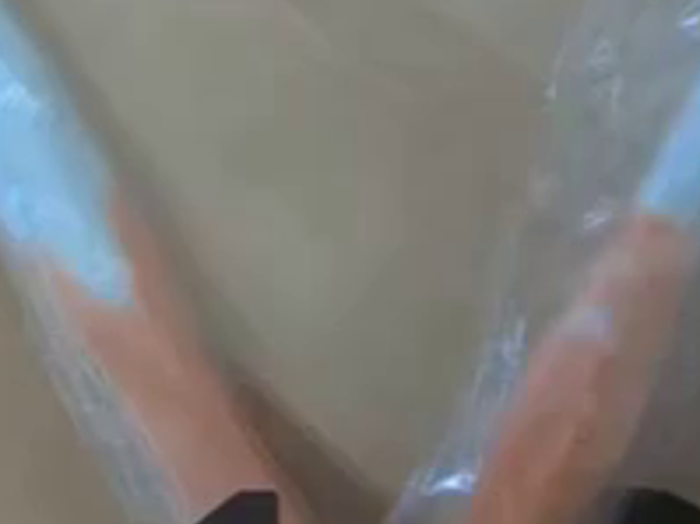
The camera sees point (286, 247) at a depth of 12 centimetres.
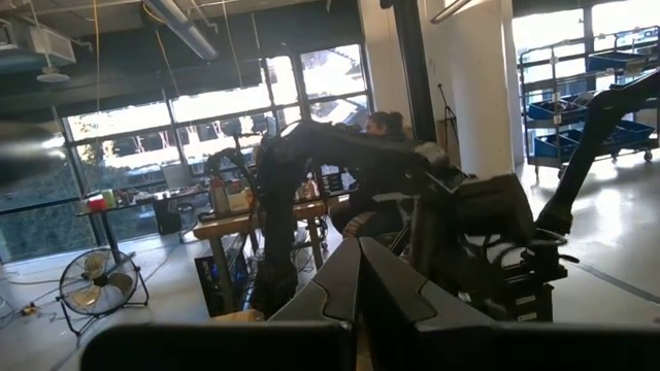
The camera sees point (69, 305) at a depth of 291 centimetres.
